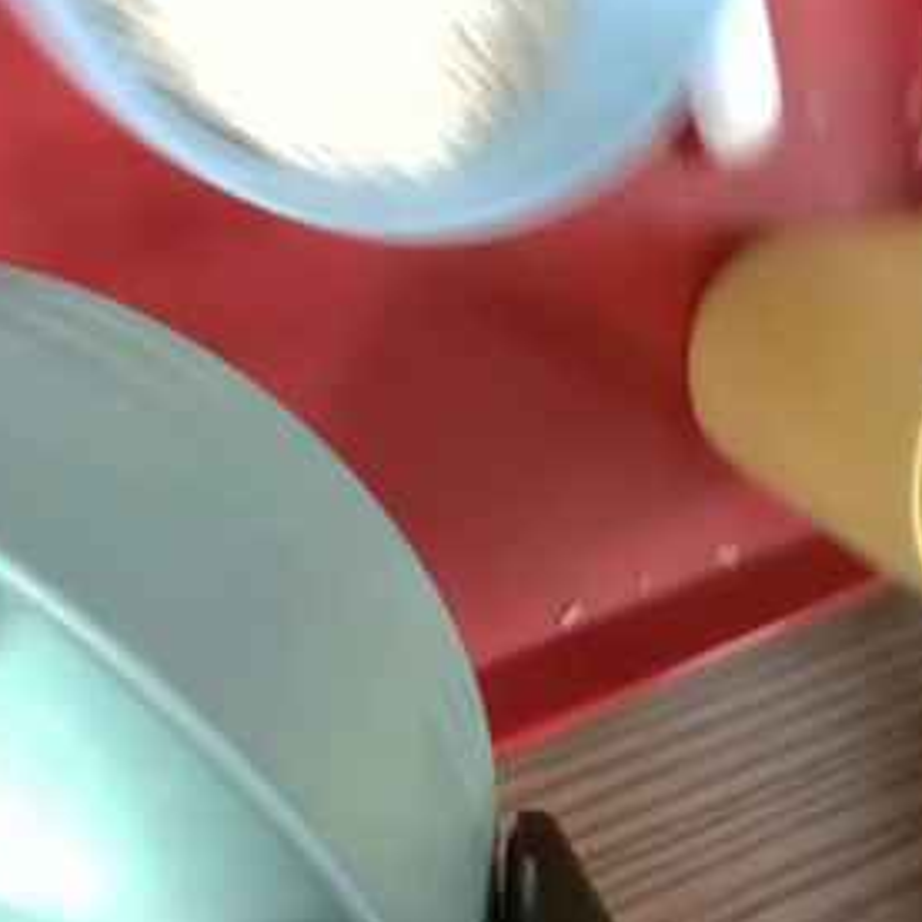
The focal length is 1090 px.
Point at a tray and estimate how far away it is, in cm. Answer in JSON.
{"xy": [479, 362], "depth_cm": 22.5}
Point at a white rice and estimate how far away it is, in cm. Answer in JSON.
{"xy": [339, 8], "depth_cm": 17.7}
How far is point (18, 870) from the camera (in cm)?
11.5
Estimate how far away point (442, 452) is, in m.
0.23
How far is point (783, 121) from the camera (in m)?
0.24
